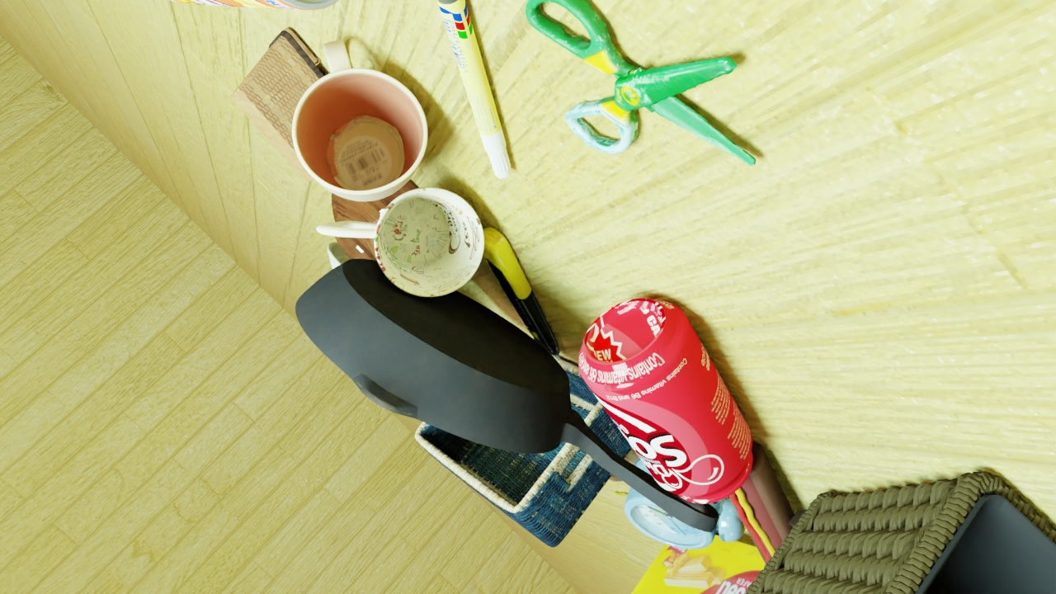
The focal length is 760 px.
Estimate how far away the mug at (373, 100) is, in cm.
53.1
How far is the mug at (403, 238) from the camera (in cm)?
59.6
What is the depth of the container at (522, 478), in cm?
73.0
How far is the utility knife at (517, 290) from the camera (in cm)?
65.1
